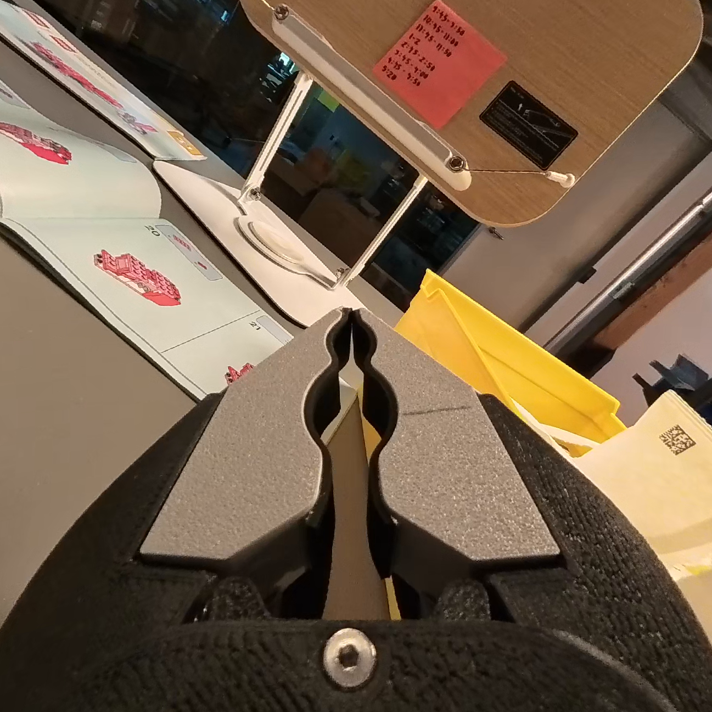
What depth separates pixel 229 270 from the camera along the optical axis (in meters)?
0.345

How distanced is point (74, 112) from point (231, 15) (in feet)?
14.254

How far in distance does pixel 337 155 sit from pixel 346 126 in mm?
295

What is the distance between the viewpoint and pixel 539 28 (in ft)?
1.153

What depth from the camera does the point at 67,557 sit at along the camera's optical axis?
0.065m

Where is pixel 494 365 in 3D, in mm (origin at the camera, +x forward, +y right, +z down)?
(335, 105, 7)

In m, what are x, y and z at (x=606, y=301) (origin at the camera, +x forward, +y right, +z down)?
(3.922, 2.219, -0.497)

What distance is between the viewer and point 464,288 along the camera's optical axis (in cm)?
404.1

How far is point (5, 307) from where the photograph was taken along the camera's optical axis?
0.180 m

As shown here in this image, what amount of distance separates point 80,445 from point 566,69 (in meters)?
0.419

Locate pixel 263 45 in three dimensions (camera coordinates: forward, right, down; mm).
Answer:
(3777, -799, -2689)

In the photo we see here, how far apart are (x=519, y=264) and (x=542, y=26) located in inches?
150.91

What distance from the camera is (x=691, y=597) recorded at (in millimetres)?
175

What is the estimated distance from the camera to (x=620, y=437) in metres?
0.233

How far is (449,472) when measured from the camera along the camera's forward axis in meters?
0.078

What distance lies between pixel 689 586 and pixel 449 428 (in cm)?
16.4

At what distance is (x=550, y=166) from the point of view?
35.2 cm
